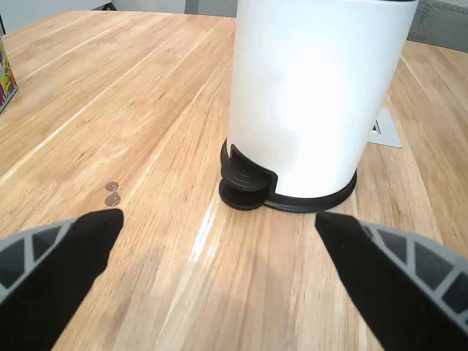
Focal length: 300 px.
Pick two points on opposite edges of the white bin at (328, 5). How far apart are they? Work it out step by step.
True span ≈ 14.8 cm
Edge pixels: (233, 67), (389, 82)
Span in the image = √((389 − 233)² + (82 − 67)²) = 157 px
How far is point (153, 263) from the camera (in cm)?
28.2
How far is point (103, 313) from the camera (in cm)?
24.0
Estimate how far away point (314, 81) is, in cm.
25.0
